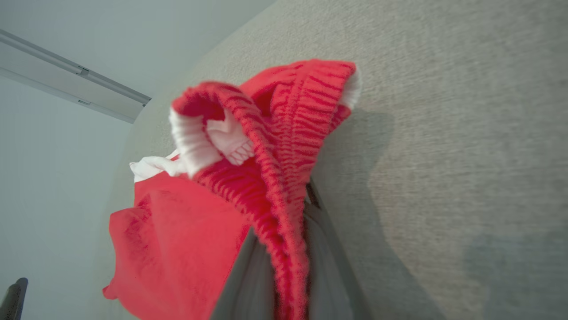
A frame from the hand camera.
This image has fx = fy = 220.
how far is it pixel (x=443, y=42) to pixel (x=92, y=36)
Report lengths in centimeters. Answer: approximately 91.6 centimeters
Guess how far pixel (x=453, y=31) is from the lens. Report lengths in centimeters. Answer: approximately 10.3 centimeters
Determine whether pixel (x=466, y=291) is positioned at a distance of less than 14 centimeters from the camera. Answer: yes
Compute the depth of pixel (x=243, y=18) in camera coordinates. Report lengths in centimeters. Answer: approximately 56.9 centimeters
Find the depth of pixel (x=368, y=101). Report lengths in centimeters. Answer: approximately 12.1 centimeters
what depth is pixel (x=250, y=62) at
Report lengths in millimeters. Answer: approximately 224 millimeters
